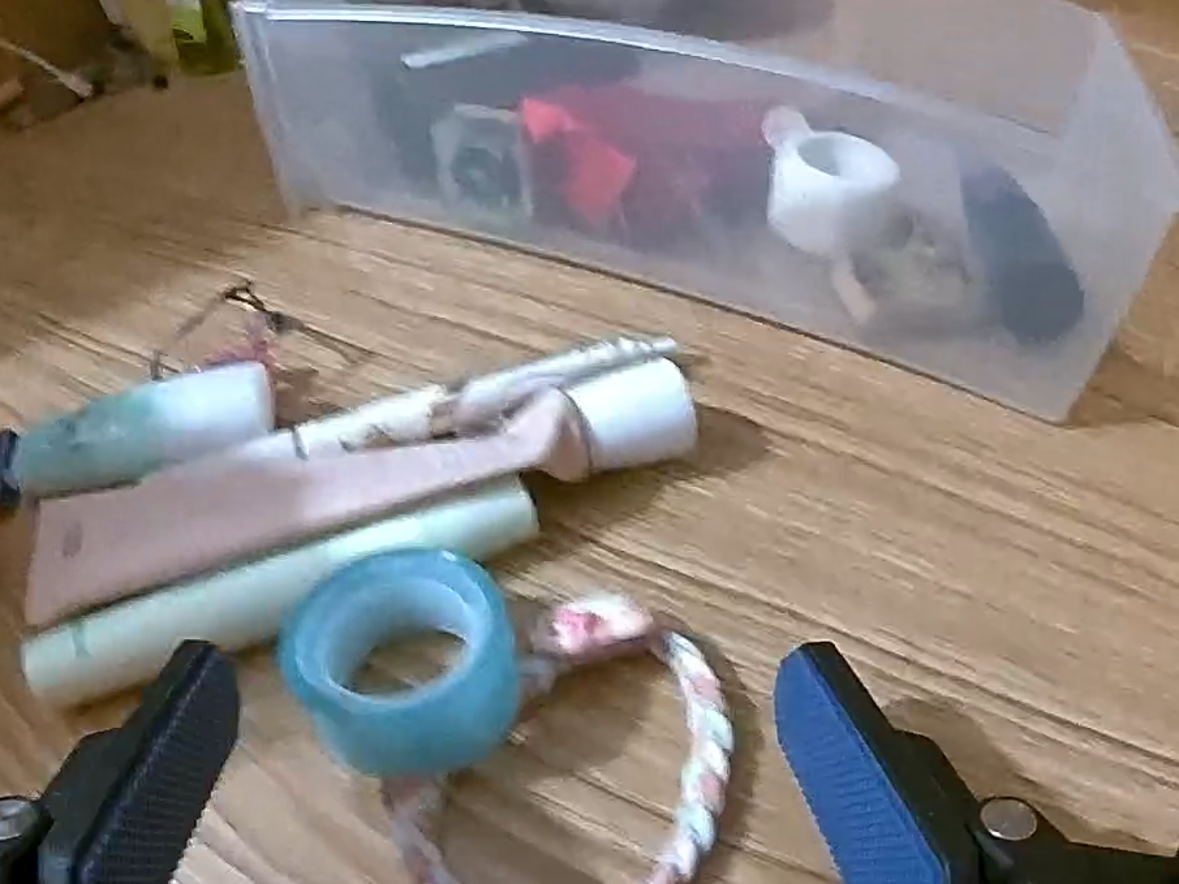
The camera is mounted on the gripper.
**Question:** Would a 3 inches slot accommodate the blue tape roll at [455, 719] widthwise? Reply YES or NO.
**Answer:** YES.

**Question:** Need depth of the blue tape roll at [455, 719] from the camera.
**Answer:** 4.7 inches.

